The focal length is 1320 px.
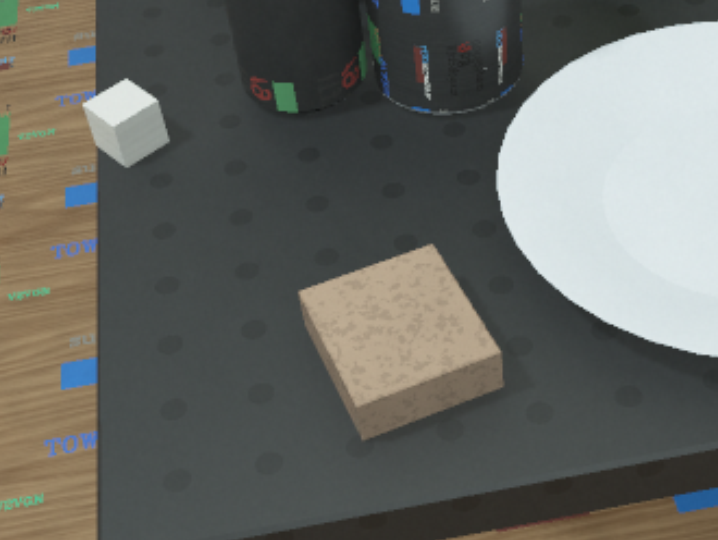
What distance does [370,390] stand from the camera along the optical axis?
0.496m

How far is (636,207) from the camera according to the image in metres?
0.576

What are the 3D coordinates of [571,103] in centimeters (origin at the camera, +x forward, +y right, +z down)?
(61.3, 9.9, -7.7)

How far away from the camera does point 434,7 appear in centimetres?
59.3

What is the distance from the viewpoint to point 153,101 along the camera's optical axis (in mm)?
632

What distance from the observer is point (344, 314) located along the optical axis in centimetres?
52.5

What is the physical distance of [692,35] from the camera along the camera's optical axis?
2.077 ft

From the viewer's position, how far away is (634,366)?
0.519 metres

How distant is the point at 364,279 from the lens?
538 mm

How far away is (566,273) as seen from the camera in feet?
1.752
